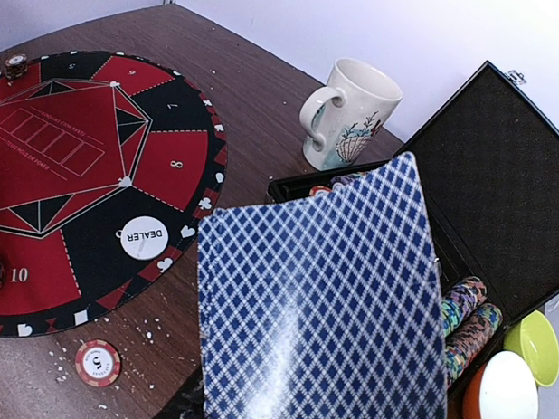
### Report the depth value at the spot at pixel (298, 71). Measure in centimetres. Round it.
about 58cm

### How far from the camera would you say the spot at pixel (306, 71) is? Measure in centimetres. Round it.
about 59cm

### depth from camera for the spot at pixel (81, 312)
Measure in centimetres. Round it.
about 22cm

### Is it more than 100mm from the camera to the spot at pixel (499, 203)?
yes

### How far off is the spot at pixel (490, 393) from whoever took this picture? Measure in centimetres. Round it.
about 25cm

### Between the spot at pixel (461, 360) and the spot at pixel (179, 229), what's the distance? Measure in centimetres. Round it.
about 31cm

